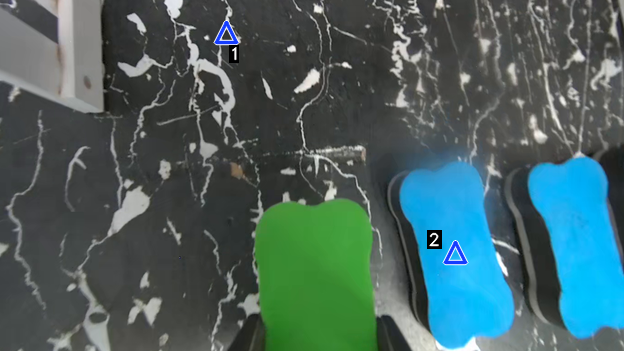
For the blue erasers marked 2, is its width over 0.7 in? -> Yes.
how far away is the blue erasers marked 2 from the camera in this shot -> Around 5.2 in.
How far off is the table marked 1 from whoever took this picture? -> Around 5.9 in.
